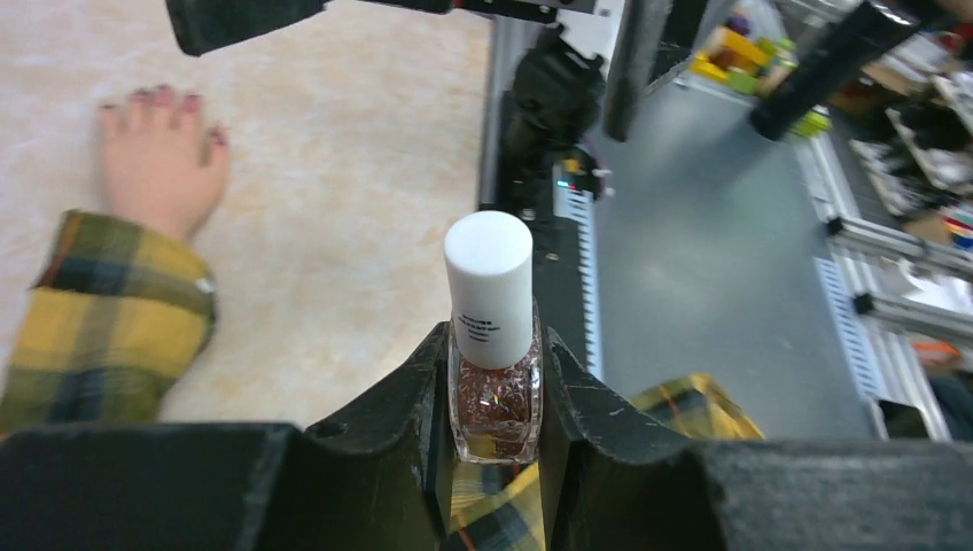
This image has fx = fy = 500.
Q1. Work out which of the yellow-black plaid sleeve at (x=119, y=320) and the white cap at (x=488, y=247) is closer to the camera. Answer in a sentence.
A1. That would be the white cap.

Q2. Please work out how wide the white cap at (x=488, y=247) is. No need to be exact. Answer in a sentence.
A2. That'd be about 15 millimetres.

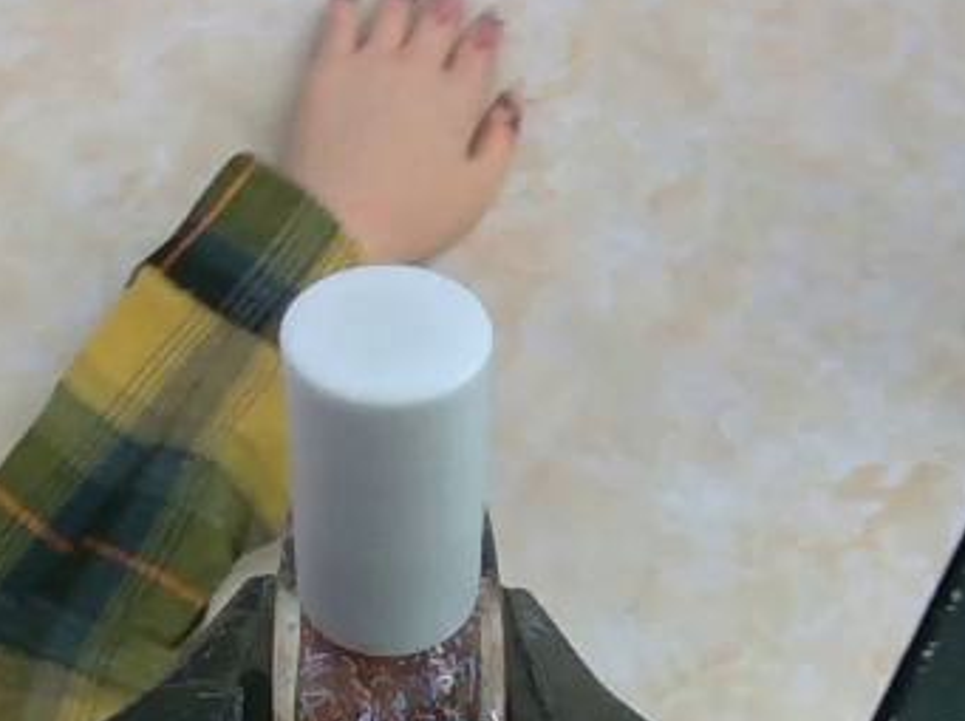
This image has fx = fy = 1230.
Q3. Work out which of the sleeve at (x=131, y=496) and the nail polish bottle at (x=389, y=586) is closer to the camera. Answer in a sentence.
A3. That would be the nail polish bottle.

